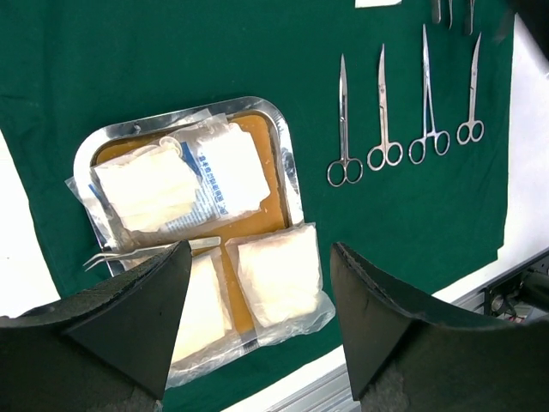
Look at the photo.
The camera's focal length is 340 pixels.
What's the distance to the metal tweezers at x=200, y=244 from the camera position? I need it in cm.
Estimated at 31.9 centimeters.
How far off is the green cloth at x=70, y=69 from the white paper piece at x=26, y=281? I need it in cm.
roughly 17.2 centimeters
